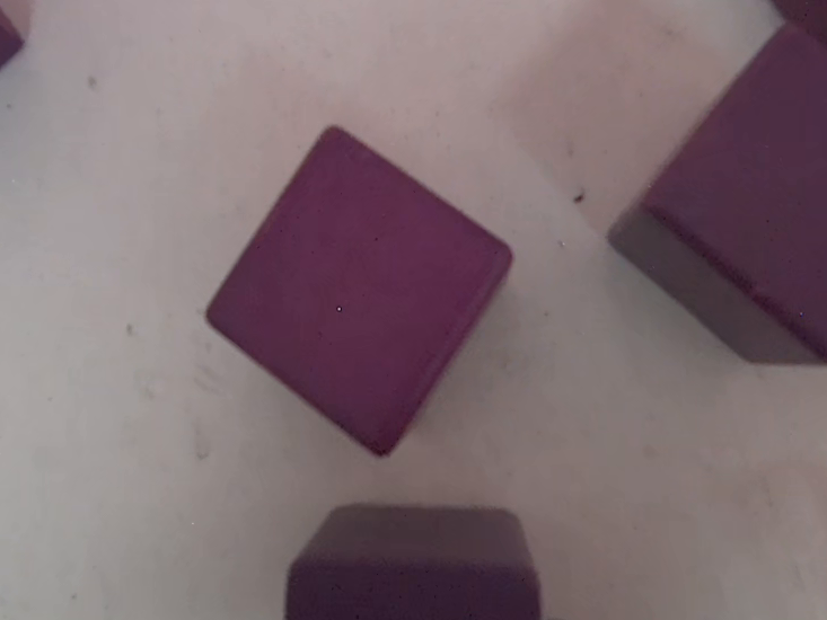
1. After a horizontal flip of the picture, which one should I tell a viewer is the leftmost, the lone cube at [360, 286] or the squarer block at [790, 200]?
the squarer block
2. If the gripper were directly over the squarer block at [790, 200] but should be over the lone cube at [360, 286], which way should it shift to correct the error, right or left?
left
